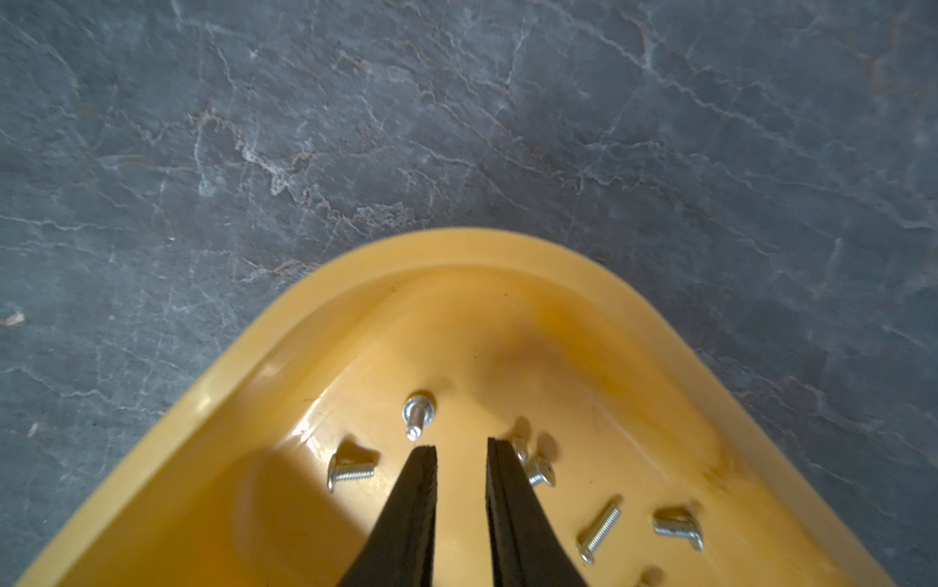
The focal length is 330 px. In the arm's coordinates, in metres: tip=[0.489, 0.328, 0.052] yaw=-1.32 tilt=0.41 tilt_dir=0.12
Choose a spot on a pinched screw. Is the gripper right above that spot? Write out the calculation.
Pinched screw: pixel (418, 408)
Where the gripper would land: (460, 424)
Error right in the image ≈ -0.015 m
Error up in the image ≈ 0.007 m
Image right, in the arm's axes = (cos(yaw), sin(yaw)) = (cos(-1.32), sin(-1.32)) = (0.248, -0.969)
Image up, in the arm's axes = (-sin(yaw), cos(yaw)) = (0.969, 0.248)
Move = error right · image right + error up · image up = -0.015 · (0.248, -0.969) + 0.007 · (0.969, 0.248) = (0.003, 0.016) m
Goal = tip + move = (0.489, 0.328) + (0.003, 0.016) = (0.492, 0.344) m
Distance to move = √(0.003² + 0.016²) = 0.016 m
Lined up (within 0.02 m)? 0.016 < 0.02, so yes
